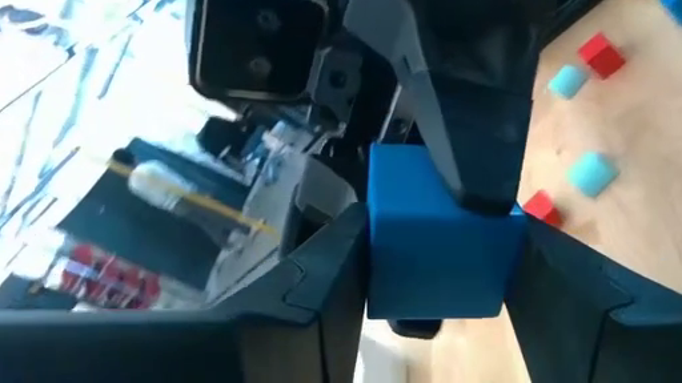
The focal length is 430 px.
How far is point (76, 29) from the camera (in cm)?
388.1
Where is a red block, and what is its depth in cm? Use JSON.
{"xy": [600, 52], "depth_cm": 41.4}
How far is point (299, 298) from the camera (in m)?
0.060
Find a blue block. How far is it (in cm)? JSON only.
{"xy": [445, 250], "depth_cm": 8.8}
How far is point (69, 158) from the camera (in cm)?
399.5
